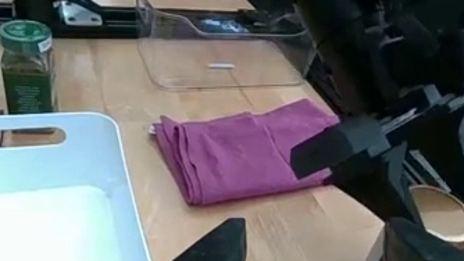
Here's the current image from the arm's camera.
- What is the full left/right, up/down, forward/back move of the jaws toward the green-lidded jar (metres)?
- You'd move 0.236 m to the left, 0.016 m up and 0.329 m forward.
